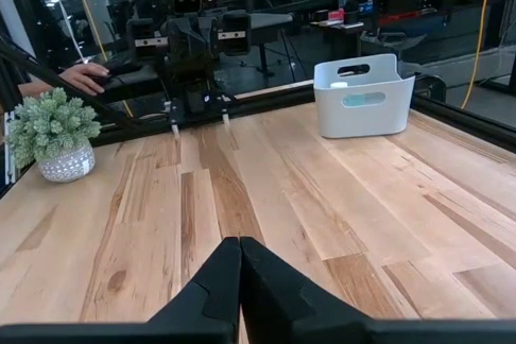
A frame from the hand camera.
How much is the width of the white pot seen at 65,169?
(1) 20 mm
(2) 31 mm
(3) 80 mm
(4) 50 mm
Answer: 4
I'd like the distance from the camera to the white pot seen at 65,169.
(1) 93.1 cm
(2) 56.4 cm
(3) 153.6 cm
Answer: 2
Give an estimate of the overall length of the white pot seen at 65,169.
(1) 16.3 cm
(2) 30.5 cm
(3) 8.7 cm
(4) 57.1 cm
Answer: 3
